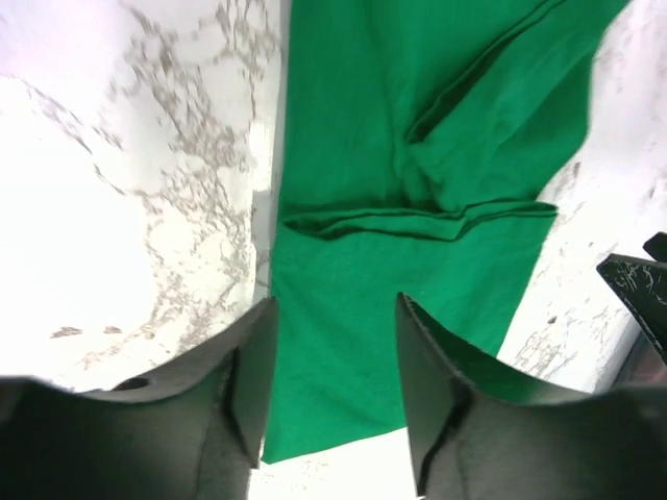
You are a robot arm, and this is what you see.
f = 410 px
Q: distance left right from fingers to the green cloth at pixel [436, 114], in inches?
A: 2.0 inches right.
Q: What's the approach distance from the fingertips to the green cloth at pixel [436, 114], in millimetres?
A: About 108 millimetres along the axis.
